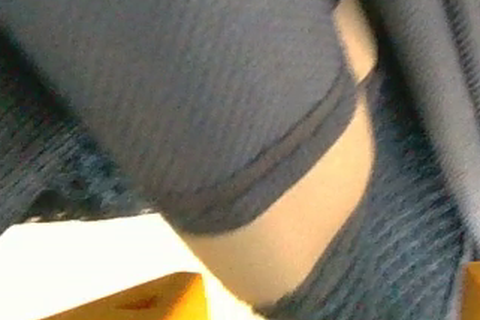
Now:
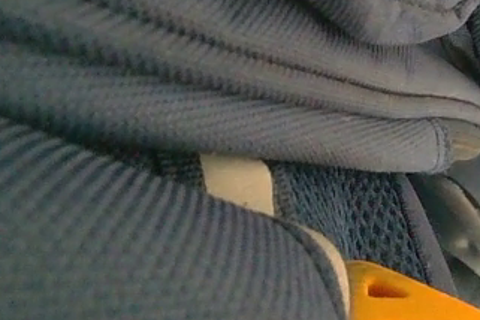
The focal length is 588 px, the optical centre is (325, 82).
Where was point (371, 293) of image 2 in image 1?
on the gripper
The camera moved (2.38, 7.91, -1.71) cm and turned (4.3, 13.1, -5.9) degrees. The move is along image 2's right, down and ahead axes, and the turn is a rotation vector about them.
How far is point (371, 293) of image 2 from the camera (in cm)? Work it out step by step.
In image 1: it moves with the camera, so can't triangulate
Depth ≈ 8.1 cm
